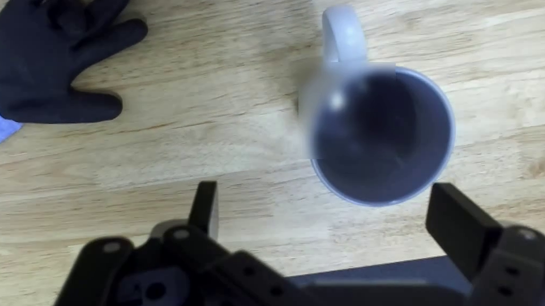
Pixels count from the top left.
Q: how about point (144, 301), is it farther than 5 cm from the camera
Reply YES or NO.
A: YES
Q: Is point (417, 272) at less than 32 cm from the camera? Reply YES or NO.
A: NO
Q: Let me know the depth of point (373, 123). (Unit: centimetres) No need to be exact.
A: 33 cm from the camera.
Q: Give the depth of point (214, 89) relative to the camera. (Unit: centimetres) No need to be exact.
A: About 34 cm.
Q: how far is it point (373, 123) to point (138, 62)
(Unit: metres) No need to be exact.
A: About 0.21 m apart.
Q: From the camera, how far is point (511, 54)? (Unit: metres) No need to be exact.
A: Looks like 0.34 m.
